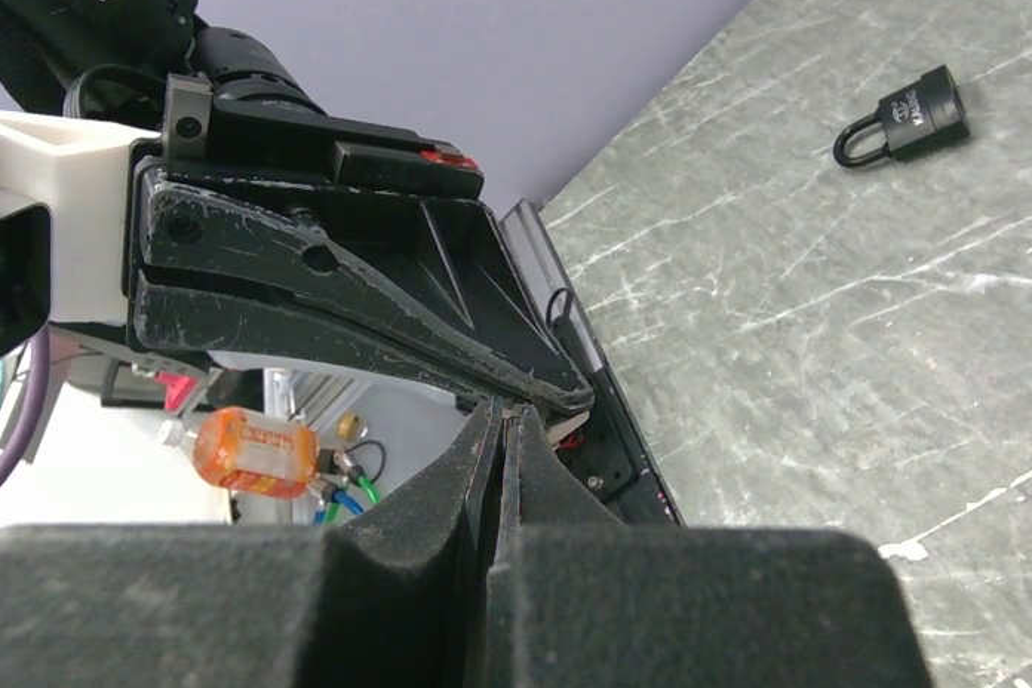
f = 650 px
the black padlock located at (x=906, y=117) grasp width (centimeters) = 5
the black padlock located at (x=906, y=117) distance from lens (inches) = 18
